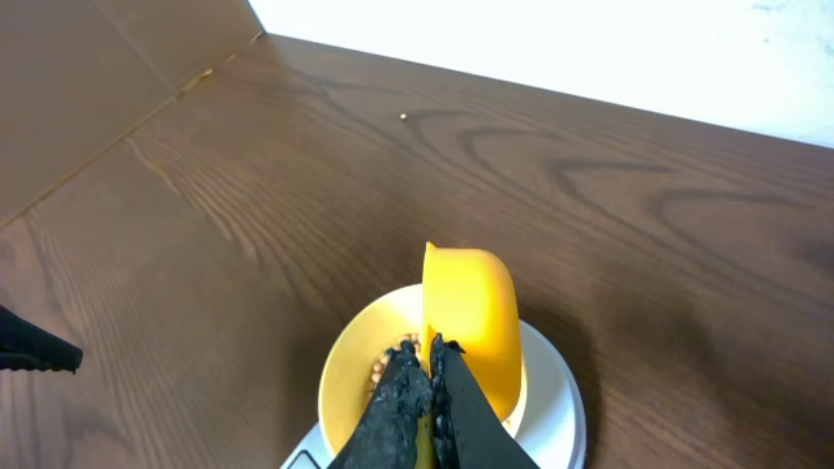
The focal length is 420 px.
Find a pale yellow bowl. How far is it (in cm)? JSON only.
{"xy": [388, 318], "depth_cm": 27.2}
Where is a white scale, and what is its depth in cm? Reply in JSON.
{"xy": [551, 437], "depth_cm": 23.4}
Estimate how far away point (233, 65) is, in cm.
79.4
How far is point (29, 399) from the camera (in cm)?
42.7
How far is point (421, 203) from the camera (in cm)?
42.7
